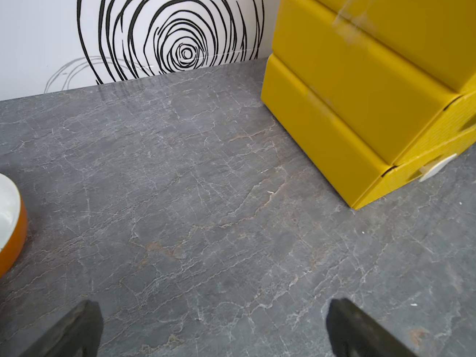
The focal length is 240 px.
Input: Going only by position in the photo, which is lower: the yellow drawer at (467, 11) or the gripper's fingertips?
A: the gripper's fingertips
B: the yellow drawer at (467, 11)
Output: A: the gripper's fingertips
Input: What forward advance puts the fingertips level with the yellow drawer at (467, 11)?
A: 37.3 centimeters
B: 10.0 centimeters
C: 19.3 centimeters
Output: B: 10.0 centimeters
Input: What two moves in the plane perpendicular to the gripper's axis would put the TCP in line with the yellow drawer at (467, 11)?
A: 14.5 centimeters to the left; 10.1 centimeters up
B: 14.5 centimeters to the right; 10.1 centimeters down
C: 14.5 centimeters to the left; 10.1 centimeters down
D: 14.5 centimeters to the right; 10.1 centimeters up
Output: D: 14.5 centimeters to the right; 10.1 centimeters up
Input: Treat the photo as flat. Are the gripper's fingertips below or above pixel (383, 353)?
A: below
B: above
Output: B: above
